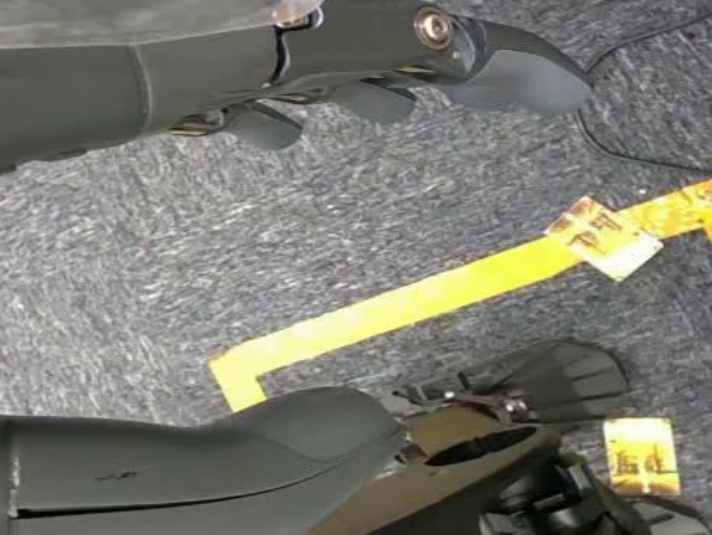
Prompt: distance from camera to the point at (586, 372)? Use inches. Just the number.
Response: 22.3

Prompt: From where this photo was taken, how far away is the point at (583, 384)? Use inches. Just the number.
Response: 22.4

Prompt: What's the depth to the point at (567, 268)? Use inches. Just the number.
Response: 21.2

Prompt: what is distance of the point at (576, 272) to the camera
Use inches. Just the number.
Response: 21.2

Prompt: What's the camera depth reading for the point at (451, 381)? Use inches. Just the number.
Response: 23.1

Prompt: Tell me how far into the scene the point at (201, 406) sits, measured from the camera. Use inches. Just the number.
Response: 24.6

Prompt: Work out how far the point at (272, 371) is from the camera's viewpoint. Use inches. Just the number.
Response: 23.7

